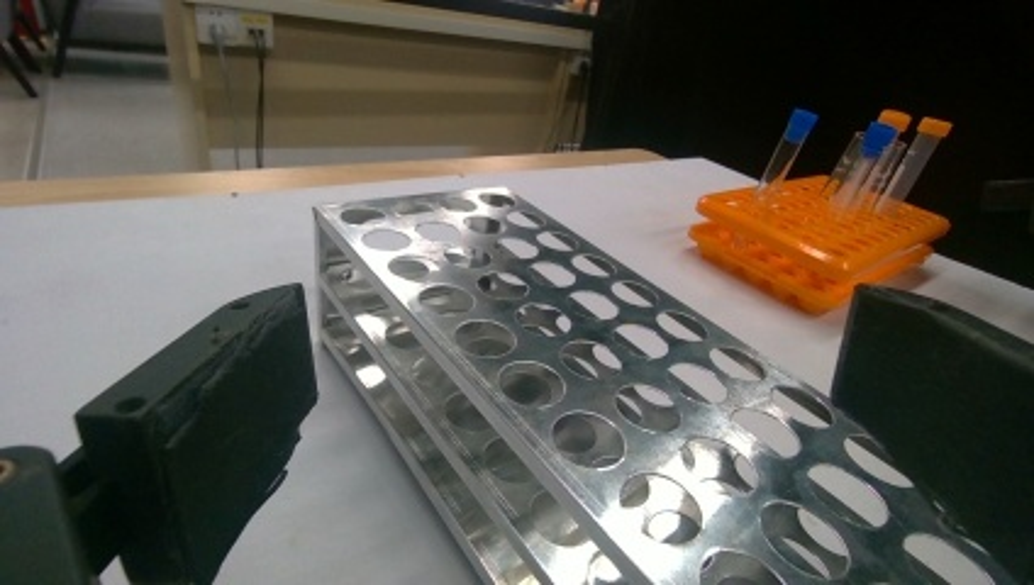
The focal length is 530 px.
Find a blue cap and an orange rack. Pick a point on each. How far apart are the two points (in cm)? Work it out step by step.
Blue cap: at (803, 118), depth ≈ 36.1 cm
Orange rack: at (803, 249), depth ≈ 36.0 cm
Difference across the image ≈ 9.1 cm
Depth difference = 36.1 - 36.0 = 0.1 cm
Total distance = √(difference across the image² + depth difference²) = √(9.1² + 0.1²) = 9.1 cm
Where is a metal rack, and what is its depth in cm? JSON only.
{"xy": [659, 464], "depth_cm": 13.0}
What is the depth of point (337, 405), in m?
0.234
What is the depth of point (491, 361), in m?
0.152
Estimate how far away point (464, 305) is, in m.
0.176
